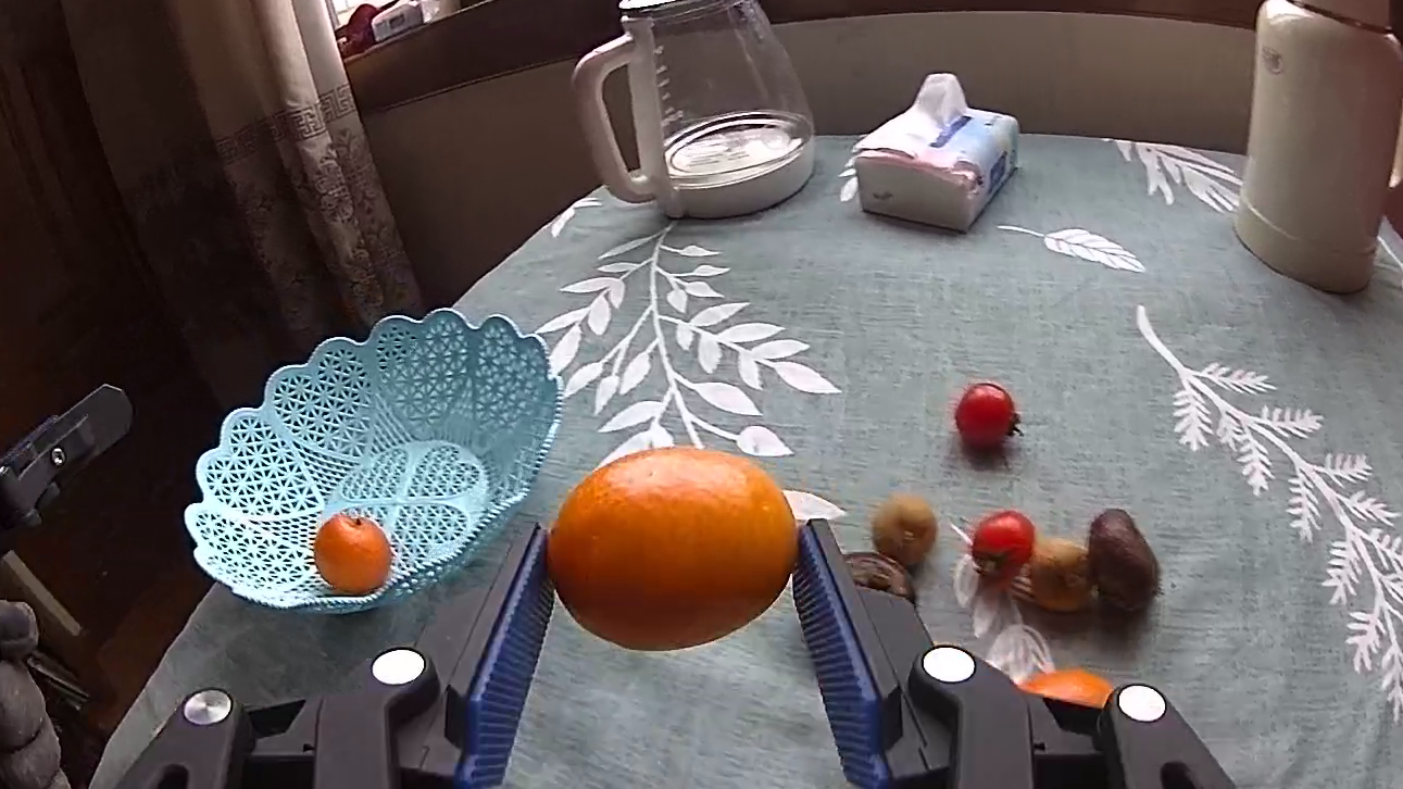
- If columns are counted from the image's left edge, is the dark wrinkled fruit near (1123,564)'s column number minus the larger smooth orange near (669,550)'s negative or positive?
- positive
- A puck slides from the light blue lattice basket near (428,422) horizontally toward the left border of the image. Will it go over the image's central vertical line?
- no
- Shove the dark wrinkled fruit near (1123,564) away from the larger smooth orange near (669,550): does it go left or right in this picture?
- right
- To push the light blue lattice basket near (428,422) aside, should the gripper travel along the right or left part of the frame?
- left
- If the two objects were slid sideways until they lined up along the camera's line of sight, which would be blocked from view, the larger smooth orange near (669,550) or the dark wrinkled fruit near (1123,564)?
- the dark wrinkled fruit
